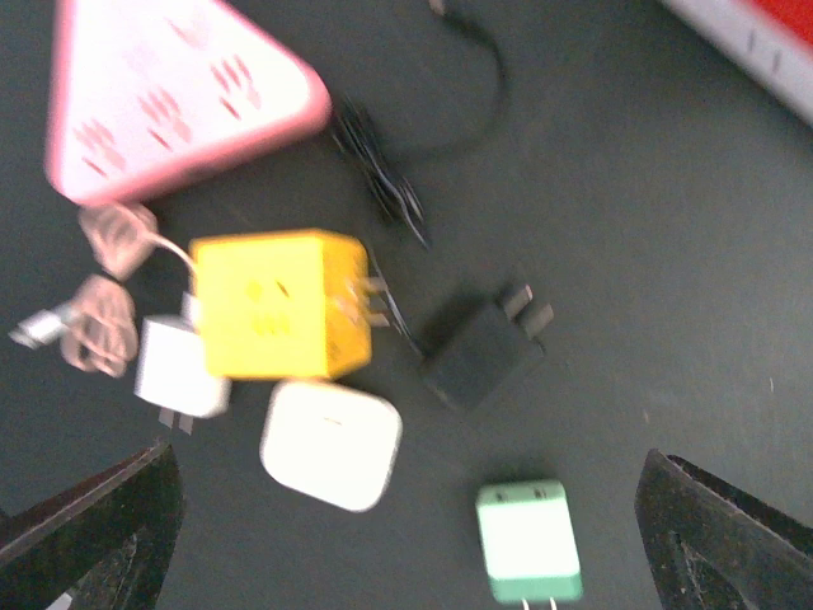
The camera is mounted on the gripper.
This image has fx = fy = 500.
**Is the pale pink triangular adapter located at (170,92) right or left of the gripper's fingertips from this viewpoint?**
Left

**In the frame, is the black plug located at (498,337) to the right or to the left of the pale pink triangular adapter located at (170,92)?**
Right

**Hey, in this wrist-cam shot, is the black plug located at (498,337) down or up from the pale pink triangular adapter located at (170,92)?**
Down

